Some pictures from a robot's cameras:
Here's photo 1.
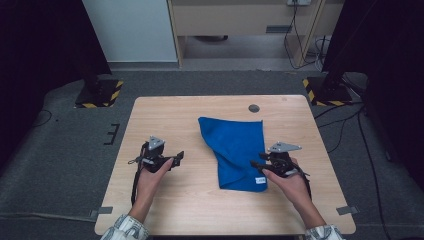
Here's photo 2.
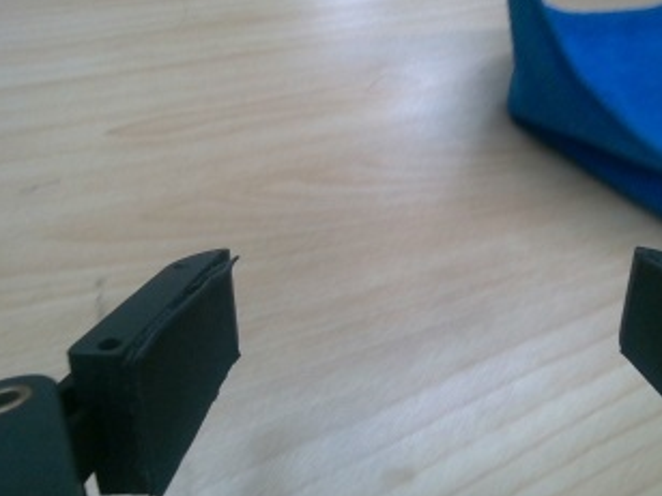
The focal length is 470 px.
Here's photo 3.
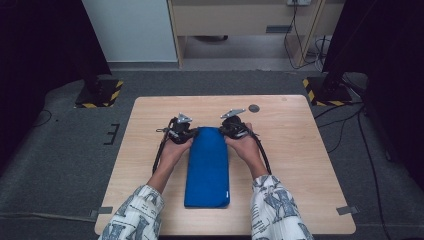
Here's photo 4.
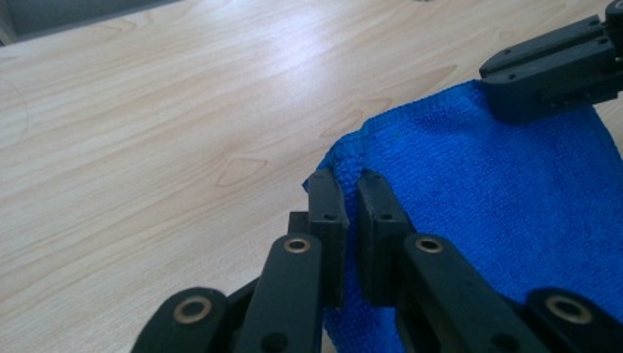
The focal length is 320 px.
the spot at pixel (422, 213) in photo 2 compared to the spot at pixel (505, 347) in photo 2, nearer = spot at pixel (505, 347) in photo 2
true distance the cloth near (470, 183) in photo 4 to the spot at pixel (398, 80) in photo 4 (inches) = 5.3
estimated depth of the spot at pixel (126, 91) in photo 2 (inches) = 9.3
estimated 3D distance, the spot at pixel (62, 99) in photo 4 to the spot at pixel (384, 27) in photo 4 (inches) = 9.6
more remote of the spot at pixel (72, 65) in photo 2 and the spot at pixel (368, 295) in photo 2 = spot at pixel (72, 65) in photo 2
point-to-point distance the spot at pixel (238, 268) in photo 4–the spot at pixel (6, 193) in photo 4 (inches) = 5.0
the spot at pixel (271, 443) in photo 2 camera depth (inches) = 5.5
